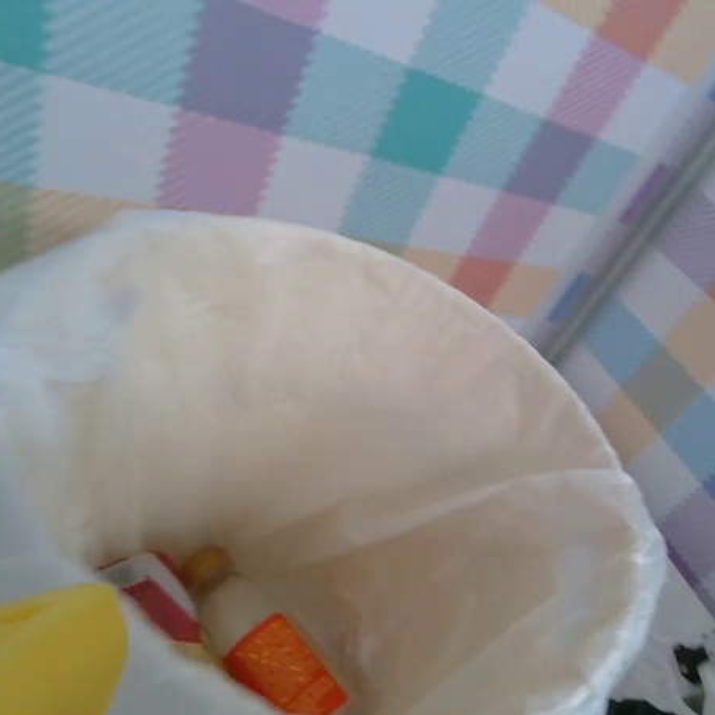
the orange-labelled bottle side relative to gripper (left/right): Left
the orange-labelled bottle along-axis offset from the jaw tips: 21.6 cm
